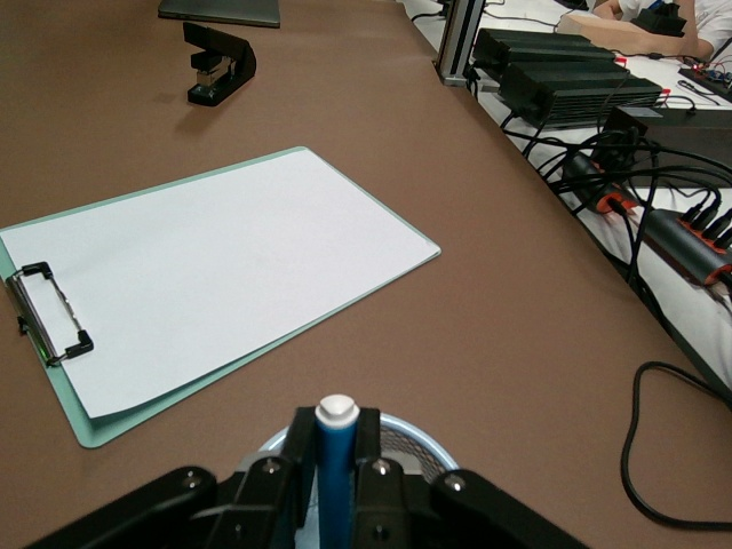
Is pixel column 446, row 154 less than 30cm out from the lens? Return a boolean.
false
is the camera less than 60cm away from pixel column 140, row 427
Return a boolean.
true
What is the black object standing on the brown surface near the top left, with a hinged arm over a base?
A stapler
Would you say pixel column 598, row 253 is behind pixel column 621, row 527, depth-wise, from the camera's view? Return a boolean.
true
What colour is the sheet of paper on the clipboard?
White
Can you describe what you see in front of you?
My gripper is holding a blue marker with a white end above a brown tabletop that has a clipboard with blank white paper and a black stapler on it, with black cables, power strips and electronic boxes off to the right.
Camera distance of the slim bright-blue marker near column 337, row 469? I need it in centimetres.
14.7cm
